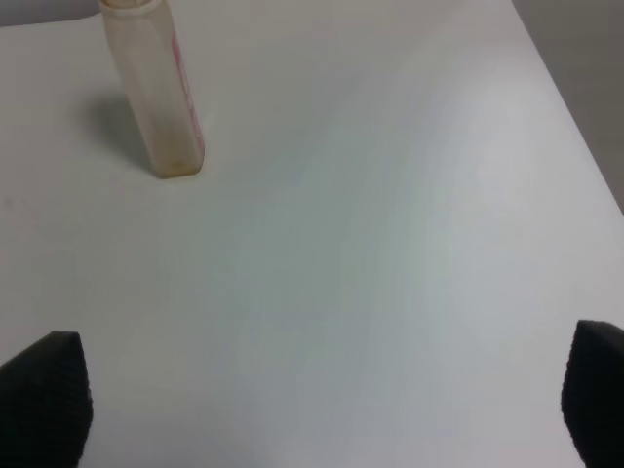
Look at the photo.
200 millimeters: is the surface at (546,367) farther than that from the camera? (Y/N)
Y.
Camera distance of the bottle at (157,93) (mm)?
That's 396 millimeters.
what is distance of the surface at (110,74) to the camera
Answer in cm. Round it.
I'd estimate 55 centimeters.
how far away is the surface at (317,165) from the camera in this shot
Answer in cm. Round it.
47 centimeters from the camera.
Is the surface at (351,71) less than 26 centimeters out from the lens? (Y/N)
N.
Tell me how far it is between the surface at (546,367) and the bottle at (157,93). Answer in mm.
Roughly 303 millimeters.
